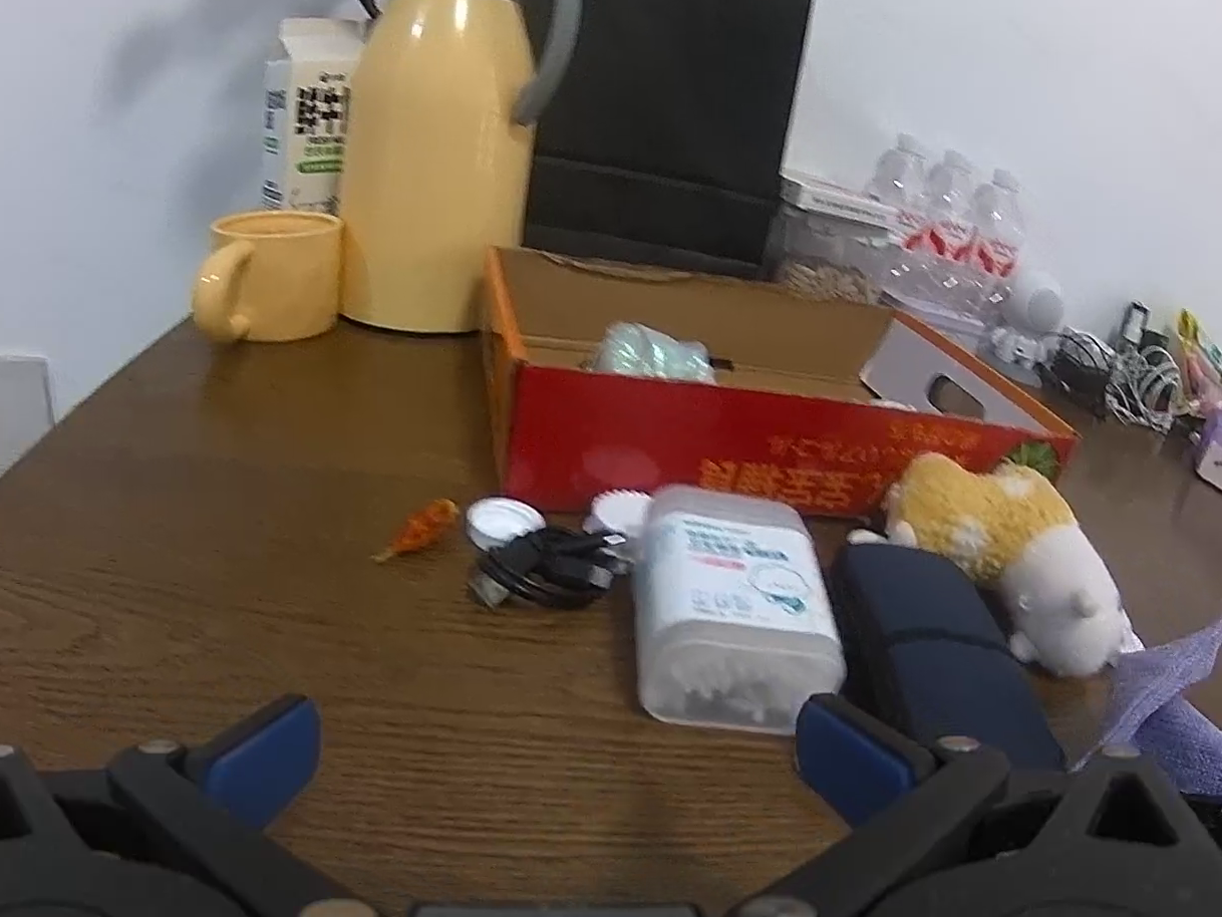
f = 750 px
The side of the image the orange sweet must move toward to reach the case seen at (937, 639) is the right.
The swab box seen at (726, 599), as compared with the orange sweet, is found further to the right in the image.
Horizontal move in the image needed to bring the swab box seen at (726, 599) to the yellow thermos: left.
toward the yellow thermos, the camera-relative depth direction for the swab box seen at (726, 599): farther
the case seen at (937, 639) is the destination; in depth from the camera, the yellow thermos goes closer
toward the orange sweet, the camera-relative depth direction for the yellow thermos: closer
